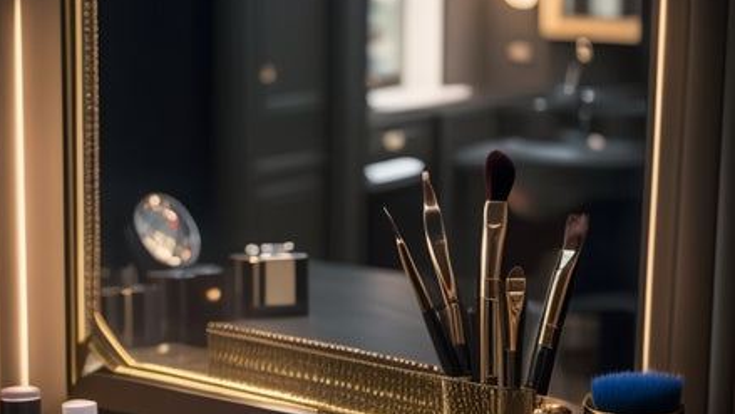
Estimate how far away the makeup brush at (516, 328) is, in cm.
110.1
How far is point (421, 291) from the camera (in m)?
1.145
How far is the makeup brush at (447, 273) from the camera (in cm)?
114.7
